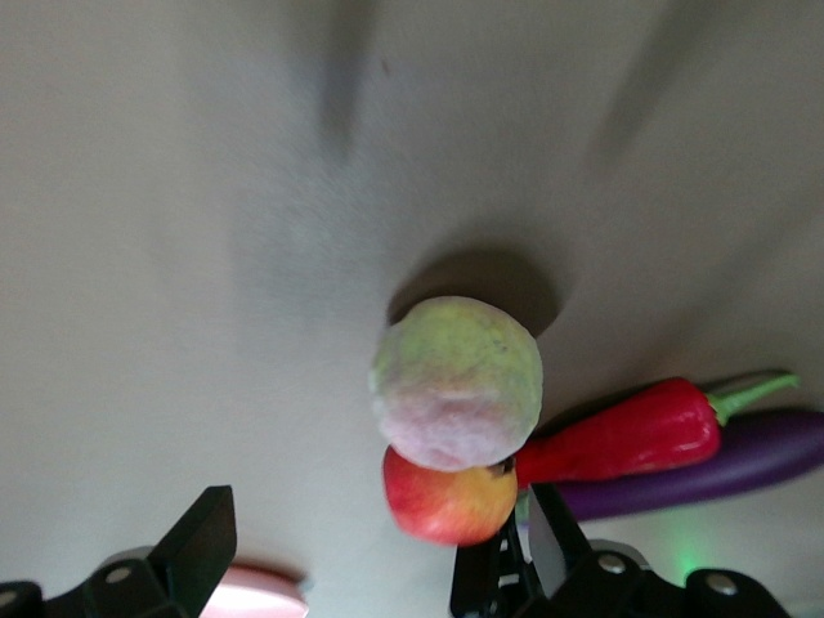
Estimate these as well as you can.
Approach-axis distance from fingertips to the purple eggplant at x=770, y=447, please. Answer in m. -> Approx. 0.109 m.
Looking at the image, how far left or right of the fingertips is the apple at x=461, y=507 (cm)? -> Right by 3.7 cm.
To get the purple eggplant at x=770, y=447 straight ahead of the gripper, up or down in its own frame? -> Down.
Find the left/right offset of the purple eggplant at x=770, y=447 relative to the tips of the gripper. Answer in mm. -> Right by 211 mm.
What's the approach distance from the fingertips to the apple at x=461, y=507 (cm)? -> Approx. 9.7 cm.
